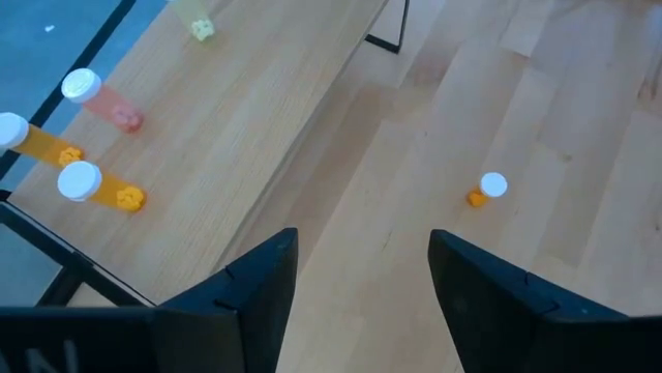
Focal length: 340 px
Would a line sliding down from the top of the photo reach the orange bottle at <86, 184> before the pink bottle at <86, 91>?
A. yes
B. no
B.

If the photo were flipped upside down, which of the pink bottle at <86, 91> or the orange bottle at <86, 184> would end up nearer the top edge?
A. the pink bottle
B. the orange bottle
B.

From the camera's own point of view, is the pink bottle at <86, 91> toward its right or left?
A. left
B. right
A.

